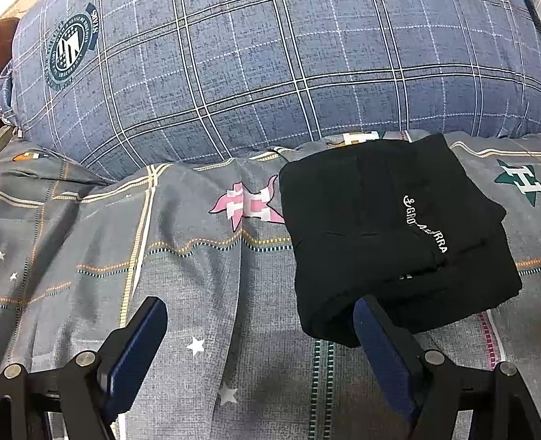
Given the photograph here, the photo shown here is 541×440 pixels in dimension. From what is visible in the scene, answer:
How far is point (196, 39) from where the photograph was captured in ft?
1.23

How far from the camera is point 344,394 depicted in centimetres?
16.4

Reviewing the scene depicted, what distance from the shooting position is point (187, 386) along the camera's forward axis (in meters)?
0.18

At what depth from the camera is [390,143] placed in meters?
0.24

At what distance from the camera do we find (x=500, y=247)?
0.581 feet

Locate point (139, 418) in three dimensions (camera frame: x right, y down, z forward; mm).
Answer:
(-99, 152, 162)

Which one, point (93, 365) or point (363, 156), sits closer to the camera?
point (93, 365)

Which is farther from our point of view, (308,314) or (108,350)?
(308,314)

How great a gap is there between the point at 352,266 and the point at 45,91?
63.3 centimetres

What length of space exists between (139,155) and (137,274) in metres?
0.28

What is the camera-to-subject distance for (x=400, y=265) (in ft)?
0.55

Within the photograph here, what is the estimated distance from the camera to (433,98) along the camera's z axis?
1.281 feet

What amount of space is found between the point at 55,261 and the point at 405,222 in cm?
45.8

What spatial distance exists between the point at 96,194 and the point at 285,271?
15.91 inches

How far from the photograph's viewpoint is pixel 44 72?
387 millimetres

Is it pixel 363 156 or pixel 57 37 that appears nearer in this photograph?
pixel 363 156

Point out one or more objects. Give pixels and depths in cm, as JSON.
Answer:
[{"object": "big blue plaid pillow", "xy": [283, 43], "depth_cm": 37.6}, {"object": "grey patterned bedsheet", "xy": [190, 270], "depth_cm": 26.2}]

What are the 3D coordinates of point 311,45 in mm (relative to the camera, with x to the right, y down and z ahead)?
(65, -266, 374)
